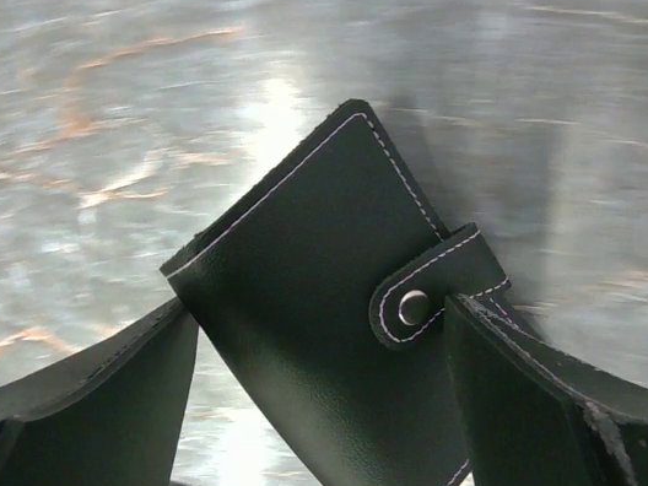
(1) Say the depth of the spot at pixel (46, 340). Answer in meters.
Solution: 0.210 meters
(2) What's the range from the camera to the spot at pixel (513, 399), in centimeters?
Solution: 9.7 centimeters
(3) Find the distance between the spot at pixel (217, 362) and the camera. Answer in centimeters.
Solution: 19.4 centimeters
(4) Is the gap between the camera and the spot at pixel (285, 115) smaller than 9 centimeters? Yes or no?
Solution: No
